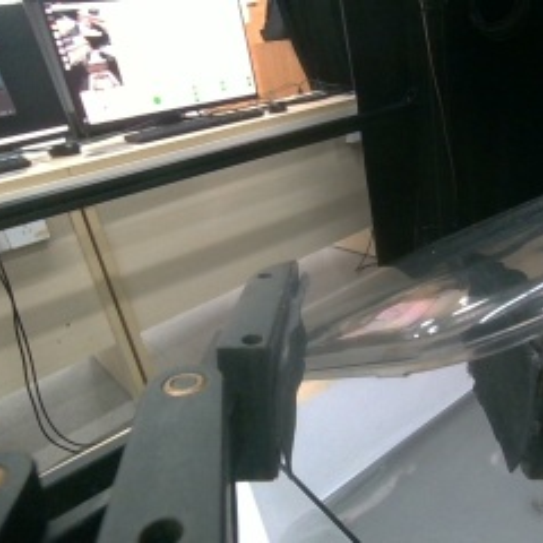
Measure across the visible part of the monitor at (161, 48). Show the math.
Real size ~ 60.5 cm
Edge pixels: (52, 70), (243, 32)
Apparent size = sqrt((243 - 52)**2 + (70 - 32)**2) = 195 px
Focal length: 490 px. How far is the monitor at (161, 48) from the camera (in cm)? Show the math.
Depth = focal length * real size / apparent size = 490 * 60.5 / 195 = 152.0 cm
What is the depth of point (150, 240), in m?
1.360
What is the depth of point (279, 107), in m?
1.682
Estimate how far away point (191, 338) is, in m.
1.759
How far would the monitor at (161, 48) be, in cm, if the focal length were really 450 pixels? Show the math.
Depth = focal length * real size / apparent size = 450 * 60.5 / 195 = 139.6 cm
